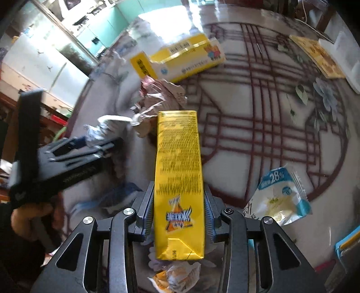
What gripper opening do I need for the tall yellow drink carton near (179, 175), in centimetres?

A gripper closing on the tall yellow drink carton near (179, 175) needs an opening of about 3.8 centimetres.

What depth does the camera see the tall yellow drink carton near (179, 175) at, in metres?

In camera coordinates, the tall yellow drink carton near (179, 175) has a depth of 0.105 metres.

